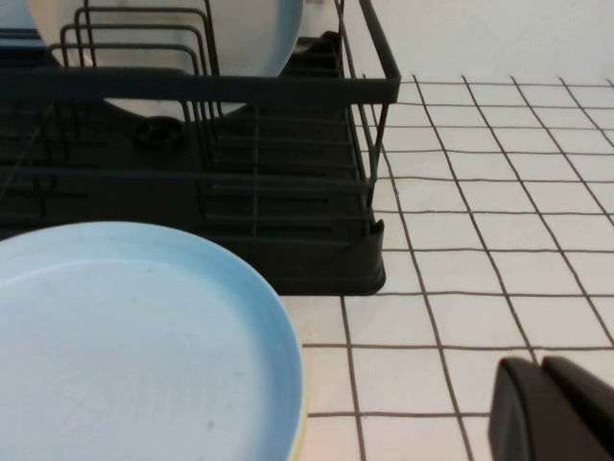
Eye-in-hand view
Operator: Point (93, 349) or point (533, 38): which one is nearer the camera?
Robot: Point (93, 349)
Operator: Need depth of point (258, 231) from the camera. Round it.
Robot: 40cm
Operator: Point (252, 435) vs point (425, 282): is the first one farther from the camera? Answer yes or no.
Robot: No
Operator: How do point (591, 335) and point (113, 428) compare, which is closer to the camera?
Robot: Point (113, 428)
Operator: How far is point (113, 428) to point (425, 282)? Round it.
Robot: 21cm
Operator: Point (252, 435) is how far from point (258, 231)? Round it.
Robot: 17cm
